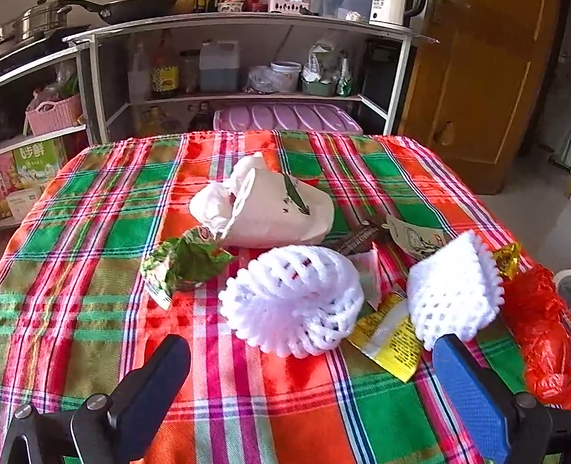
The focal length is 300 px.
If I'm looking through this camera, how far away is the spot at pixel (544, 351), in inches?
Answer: about 5.5 in
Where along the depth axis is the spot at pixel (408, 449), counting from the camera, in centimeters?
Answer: about 12.9 cm
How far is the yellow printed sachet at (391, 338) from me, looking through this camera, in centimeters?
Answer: about 17.4 cm
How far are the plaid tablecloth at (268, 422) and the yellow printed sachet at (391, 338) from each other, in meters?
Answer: about 0.092 m
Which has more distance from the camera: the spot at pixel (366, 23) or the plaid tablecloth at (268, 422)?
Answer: the spot at pixel (366, 23)
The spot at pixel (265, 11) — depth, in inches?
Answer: about 36.3 in
